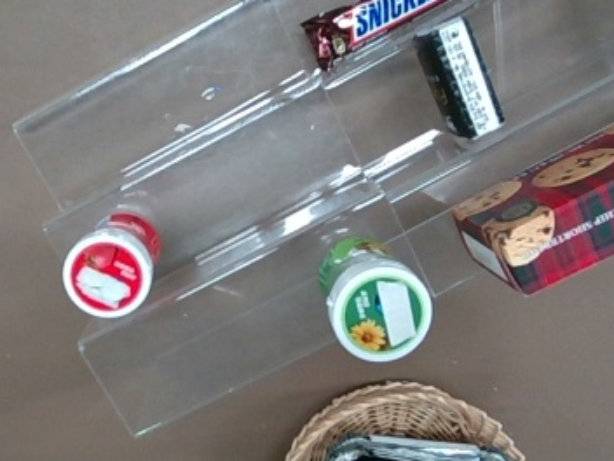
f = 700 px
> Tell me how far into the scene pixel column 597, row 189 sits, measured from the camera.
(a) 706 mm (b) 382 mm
b
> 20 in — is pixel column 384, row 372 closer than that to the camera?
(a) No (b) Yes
a
